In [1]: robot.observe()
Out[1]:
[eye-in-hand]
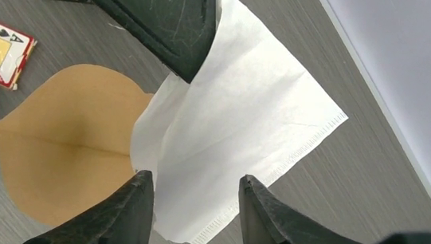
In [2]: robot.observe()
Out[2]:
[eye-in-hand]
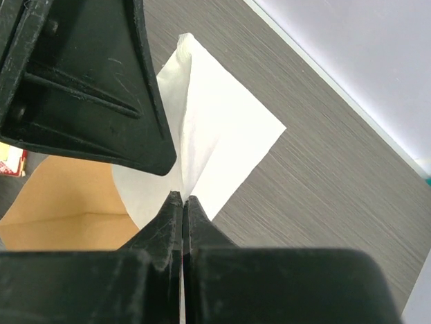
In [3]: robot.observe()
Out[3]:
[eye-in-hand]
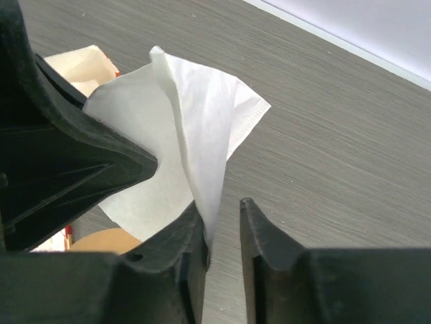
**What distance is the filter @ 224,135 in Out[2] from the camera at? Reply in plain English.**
Around 15.6 cm.

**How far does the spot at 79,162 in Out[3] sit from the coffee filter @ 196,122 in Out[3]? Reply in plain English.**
I get 4.9 cm.

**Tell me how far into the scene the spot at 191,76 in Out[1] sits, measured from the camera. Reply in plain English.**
Maybe 11.5 cm.

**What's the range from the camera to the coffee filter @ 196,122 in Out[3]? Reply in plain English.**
The depth is 12.6 cm.

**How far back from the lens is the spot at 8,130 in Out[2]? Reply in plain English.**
Its depth is about 9.4 cm.

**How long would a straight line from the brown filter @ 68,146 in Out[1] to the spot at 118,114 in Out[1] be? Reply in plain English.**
Best guess: 6.0 cm.

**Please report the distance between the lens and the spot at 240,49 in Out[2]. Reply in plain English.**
About 54.8 cm from the camera.

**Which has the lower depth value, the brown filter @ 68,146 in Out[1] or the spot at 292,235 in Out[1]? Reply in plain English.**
The spot at 292,235 in Out[1], by the look of it.

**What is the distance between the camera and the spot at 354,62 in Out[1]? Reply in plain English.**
About 62.1 cm from the camera.

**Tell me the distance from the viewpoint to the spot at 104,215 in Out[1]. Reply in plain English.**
Roughly 9.2 cm.

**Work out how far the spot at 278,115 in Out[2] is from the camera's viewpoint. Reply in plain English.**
The depth is 55.8 cm.

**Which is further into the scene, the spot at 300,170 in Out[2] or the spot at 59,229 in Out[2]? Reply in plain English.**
The spot at 300,170 in Out[2], it's more distant.

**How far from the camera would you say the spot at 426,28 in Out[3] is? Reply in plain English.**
Close to 45.9 cm.

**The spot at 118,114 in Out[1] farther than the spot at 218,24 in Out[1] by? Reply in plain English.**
The gap is 14.3 cm.

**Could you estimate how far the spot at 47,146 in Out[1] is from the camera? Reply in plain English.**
The depth is 25.3 cm.

